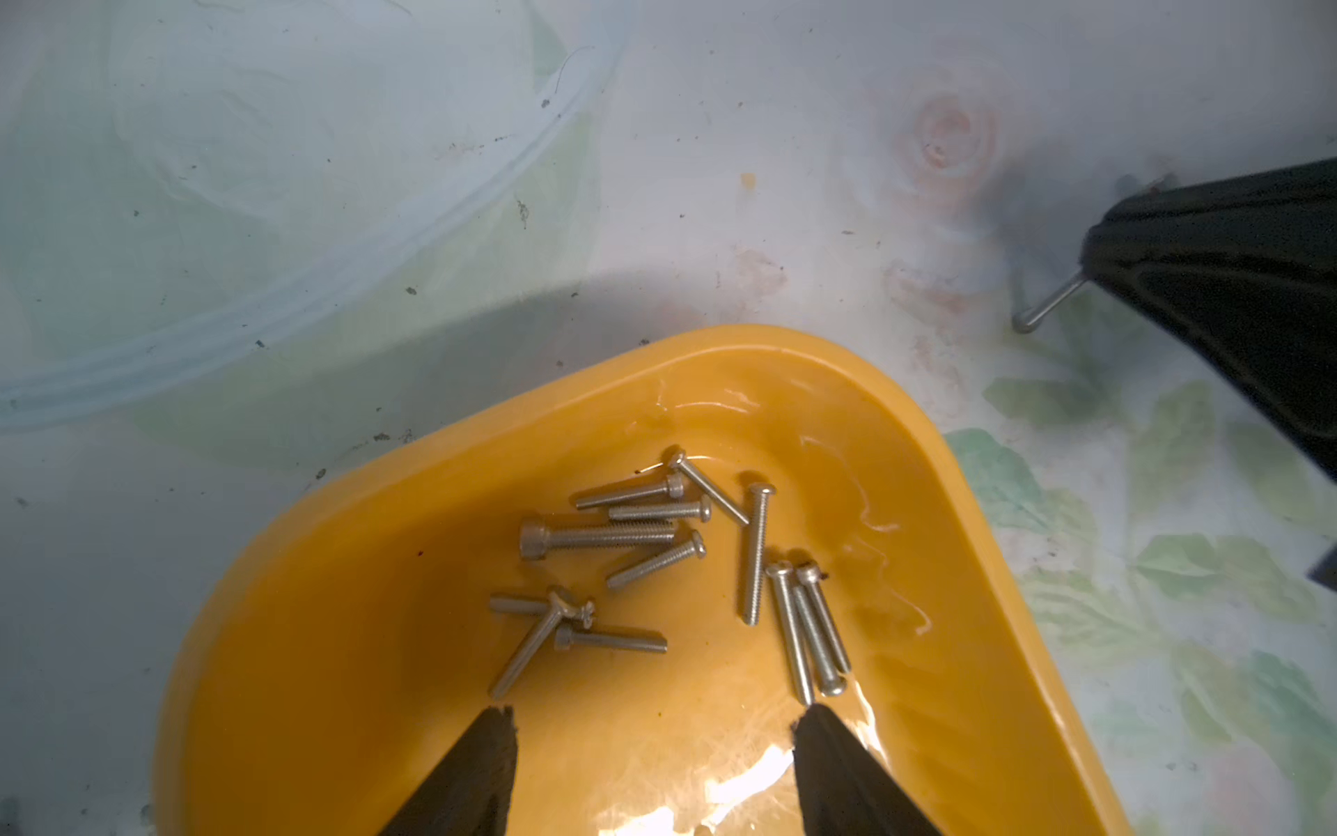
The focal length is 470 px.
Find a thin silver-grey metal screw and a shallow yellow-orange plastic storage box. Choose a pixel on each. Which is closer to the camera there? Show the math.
Thin silver-grey metal screw: pixel (693, 547), depth: about 15.1 cm
Shallow yellow-orange plastic storage box: pixel (294, 709), depth: about 10.4 cm
Depths: 10.4 < 15.1
Answer: shallow yellow-orange plastic storage box
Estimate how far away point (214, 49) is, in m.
0.161
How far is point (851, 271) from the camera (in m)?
0.174
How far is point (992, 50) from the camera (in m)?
0.193
